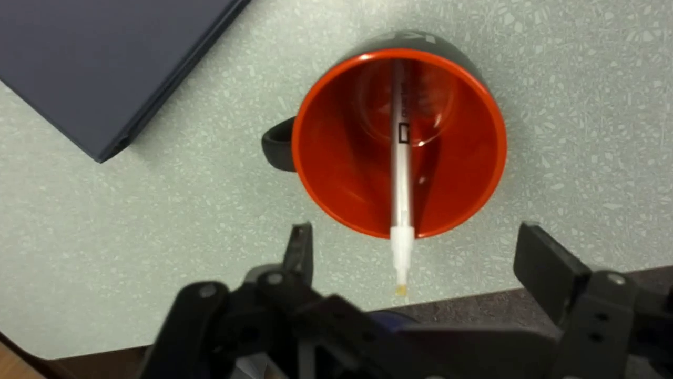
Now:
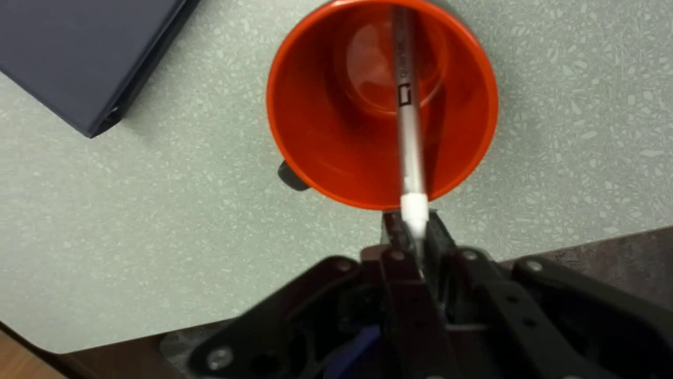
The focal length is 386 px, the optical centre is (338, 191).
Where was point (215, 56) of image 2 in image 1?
[221, 95]
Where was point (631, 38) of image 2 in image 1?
[593, 106]
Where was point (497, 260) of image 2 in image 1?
[475, 292]
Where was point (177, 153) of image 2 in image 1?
[180, 178]
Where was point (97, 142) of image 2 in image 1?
[104, 164]
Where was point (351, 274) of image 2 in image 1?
on the gripper
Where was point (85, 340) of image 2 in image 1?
[74, 348]
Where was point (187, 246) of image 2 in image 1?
[182, 263]
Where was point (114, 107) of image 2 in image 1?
[124, 136]
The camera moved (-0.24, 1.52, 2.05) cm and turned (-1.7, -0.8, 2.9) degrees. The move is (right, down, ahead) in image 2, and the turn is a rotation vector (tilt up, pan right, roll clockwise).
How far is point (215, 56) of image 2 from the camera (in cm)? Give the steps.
Match in image 1: (221, 95)
Lens distortion: small
With the camera's turn undone = (221, 95) rotated by (1.7, 0.8, -2.9) degrees = (221, 89)
Shift in y = 89 − 56 = 33 px
Pixels from centre = 89 − 191 = -102 px
Depth = (focal length × move down − pixels from centre × move ahead) ÷ shift = (386 × 1.52 − (-102) × 2.05) ÷ 33 = (586.72 − (-209.1)) ÷ 33 = 795.82 ÷ 33 = 24.1 cm
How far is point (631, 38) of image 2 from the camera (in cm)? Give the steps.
Match in image 1: (593, 106)
Lens distortion: small
With the camera's turn undone = (593, 106) rotated by (1.7, 0.8, -2.9) degrees = (598, 80)
Shift in y = 80 − 38 = 42 px
Pixels from centre = 80 − 191 = -111 px
Depth = (focal length × move down − pixels from centre × move ahead) ÷ shift = (386 × 1.52 − (-111) × 2.05) ÷ 42 = (586.72 − (-227.55)) ÷ 42 = 814.27 ÷ 42 = 19.4 cm
